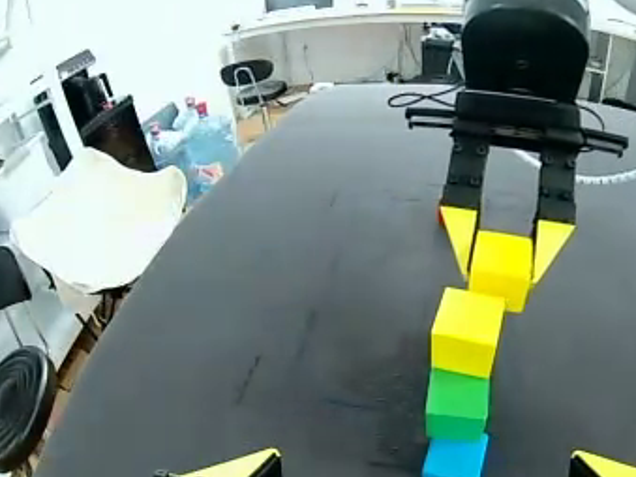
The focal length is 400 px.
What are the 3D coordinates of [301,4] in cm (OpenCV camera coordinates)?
(-26.6, -192.8, 287.4)

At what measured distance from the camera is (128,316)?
36.2 cm

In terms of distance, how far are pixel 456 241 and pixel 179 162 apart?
2029 mm

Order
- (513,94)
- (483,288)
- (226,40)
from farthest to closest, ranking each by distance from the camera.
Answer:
1. (226,40)
2. (513,94)
3. (483,288)

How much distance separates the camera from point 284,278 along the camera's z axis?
35.1 centimetres

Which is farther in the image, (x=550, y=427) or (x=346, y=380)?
(x=346, y=380)

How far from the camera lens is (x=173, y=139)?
6.400ft

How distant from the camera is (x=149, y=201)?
1.312 metres

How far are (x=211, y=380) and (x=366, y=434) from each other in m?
0.129

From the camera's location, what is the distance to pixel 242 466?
89 millimetres

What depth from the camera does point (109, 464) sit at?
241 mm

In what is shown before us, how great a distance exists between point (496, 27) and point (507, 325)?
0.681 ft

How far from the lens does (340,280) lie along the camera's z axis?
13.16 inches

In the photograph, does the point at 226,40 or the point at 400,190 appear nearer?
the point at 400,190

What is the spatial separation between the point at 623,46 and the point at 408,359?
299.3 cm

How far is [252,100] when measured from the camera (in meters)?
2.227

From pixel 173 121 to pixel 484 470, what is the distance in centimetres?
251.2

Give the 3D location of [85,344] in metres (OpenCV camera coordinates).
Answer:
(-1.006, 0.369, 1.417)

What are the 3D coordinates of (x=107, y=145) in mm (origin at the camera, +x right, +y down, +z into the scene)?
(-949, -440, 1550)

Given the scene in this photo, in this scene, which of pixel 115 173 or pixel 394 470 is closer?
pixel 394 470

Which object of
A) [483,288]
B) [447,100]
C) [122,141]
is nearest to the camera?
[483,288]

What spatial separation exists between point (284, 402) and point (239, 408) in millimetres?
34

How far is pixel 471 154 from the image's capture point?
0.218 meters
